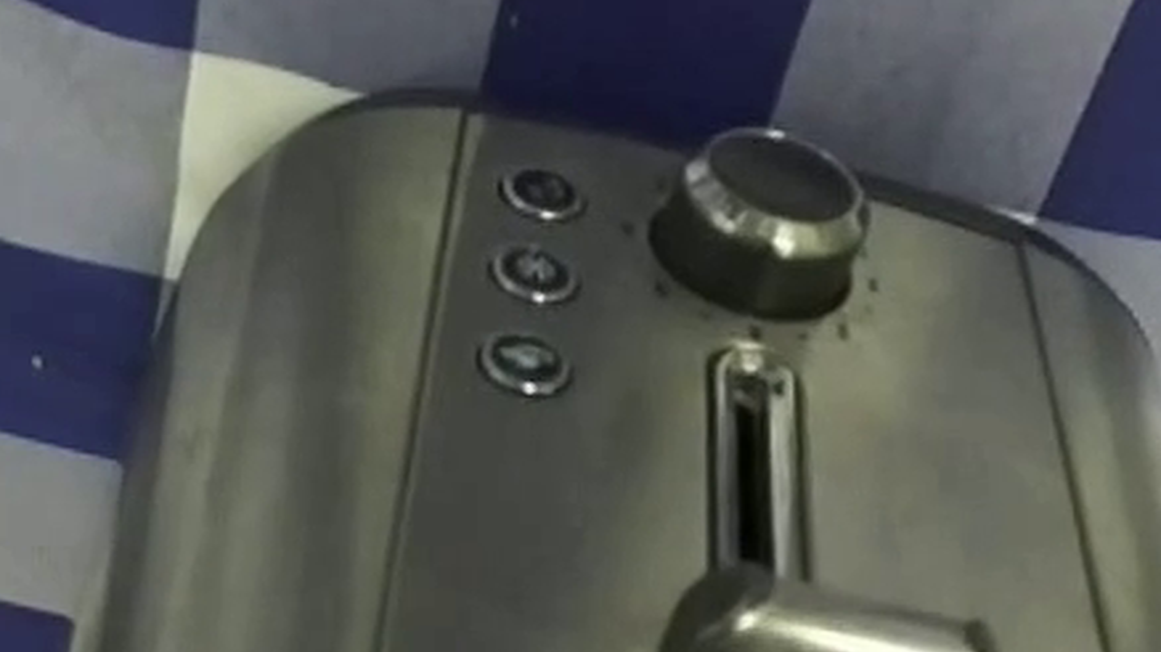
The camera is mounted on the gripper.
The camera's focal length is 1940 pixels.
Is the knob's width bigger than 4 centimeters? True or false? false
